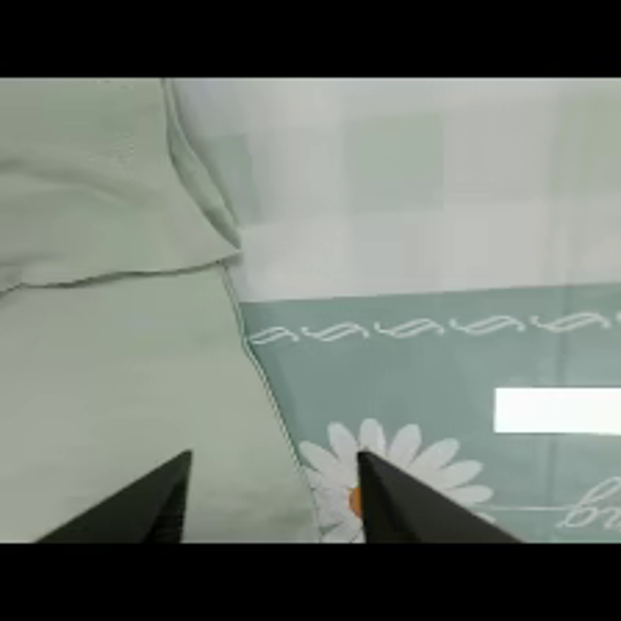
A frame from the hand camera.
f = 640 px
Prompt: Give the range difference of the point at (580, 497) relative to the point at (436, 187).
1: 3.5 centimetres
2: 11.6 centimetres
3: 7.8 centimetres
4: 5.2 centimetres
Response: 3: 7.8 centimetres

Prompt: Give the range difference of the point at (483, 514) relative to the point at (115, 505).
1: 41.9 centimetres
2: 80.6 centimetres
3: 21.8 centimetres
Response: 3: 21.8 centimetres

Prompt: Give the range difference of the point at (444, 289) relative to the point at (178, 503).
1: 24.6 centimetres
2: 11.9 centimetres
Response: 2: 11.9 centimetres

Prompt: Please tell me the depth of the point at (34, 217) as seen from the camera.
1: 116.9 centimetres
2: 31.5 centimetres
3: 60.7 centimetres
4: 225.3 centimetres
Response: 2: 31.5 centimetres

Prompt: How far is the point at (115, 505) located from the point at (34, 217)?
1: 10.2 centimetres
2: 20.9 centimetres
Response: 2: 20.9 centimetres

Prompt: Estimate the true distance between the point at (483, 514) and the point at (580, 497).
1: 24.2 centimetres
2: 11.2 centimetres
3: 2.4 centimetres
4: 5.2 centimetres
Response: 4: 5.2 centimetres

